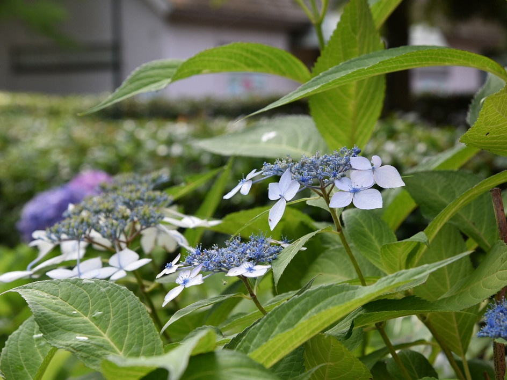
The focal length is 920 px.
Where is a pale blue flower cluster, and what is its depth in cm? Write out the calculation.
Position in the image: (324, 180)
Opposite edges: (223, 197), (400, 175)
Size in the image = √((400 - 223)² + (197 - 175)²) = 178 px
Actual size ≈ 10.9 cm
Depth = focal length · actual size / size in the image = 920 · 10.9 / 178 = 56.3 cm
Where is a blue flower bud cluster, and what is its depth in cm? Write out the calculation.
Position in the image: (114, 210)
Opposite edges: (46, 235), (162, 191)
Size in the image = √((162 - 46)² + (235 - 191)²) = 124 px
Actual size ≈ 9.5 cm
Depth = focal length · actual size / size in the image = 920 · 9.5 / 124 = 70.5 cm
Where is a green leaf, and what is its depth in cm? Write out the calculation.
Position in the image: (389, 66)
Opposite edges: (253, 114), (501, 66)
Size in the image = √((501 - 253)² + (114 - 66)²) = 253 px
Actual size ≈ 16.5 cm
Depth = focal length · actual size / size in the image = 920 · 16.5 / 253 = 60.0 cm
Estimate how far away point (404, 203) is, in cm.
75.5
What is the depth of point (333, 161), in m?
0.56
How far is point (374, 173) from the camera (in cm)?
56.3
